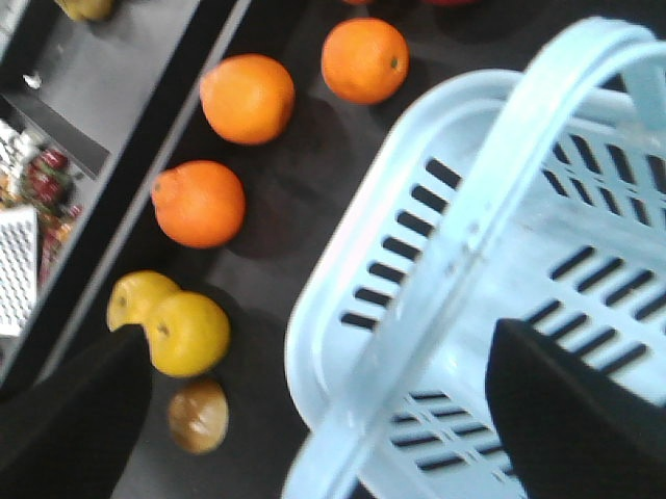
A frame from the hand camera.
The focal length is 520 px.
**How far in the gripper's pointing direction does the basket near (510,200) lie beyond the fingertips? I need it in inches.**
0.5

**How far apart are the jaw tips and the orange near (246,93)? I need it in inches.**
16.2

**whats the distance gripper tips -> the handle near (556,83)
I need it in inches.**
3.2

**Please report the left/right offset of the basket near (510,200) from the gripper. I need it in inches.**
right 1.7

